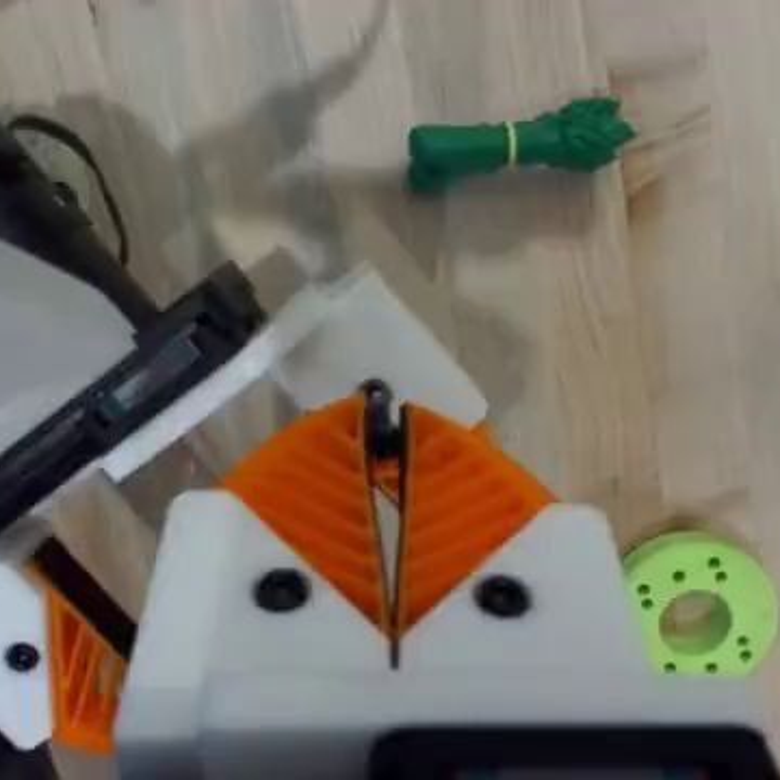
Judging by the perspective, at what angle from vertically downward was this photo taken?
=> 14°
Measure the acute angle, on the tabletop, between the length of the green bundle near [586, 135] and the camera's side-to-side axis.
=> 9°
